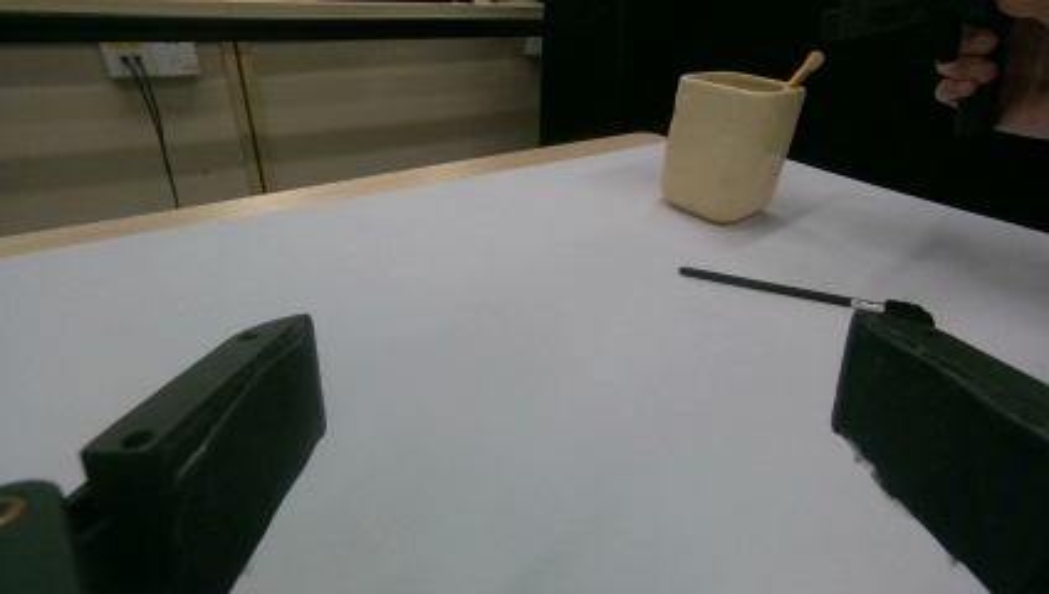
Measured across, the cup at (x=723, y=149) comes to 9.6 cm.
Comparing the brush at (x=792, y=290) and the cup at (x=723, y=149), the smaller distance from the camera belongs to the brush.
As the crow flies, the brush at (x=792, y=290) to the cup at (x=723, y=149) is 13.3 cm.
